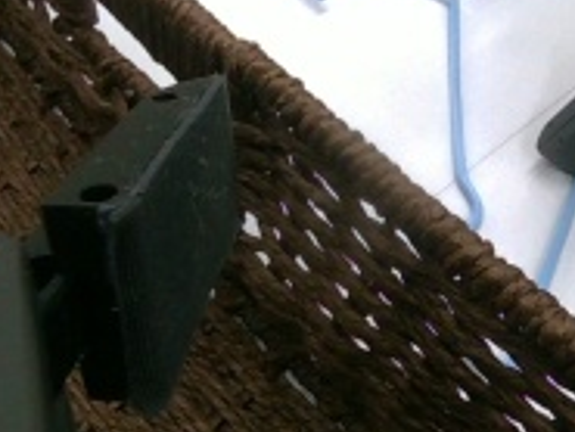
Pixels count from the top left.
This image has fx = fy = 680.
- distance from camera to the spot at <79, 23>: 245 millimetres
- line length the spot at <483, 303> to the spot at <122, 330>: 74 millimetres
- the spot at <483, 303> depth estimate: 132 millimetres
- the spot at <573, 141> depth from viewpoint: 273 millimetres
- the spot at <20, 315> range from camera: 72 millimetres
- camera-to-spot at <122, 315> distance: 85 millimetres
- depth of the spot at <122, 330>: 85 millimetres
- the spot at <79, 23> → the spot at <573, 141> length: 197 millimetres
